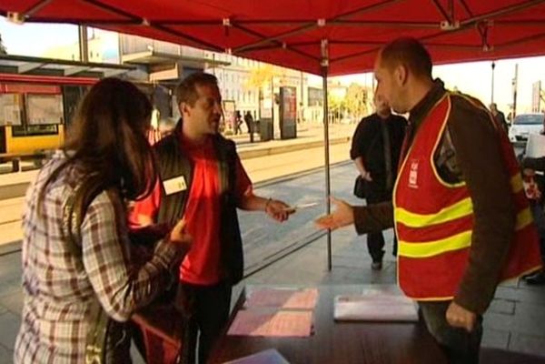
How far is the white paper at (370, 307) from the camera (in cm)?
202.5
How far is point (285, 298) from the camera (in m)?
2.22
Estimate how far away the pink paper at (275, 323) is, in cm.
193.0
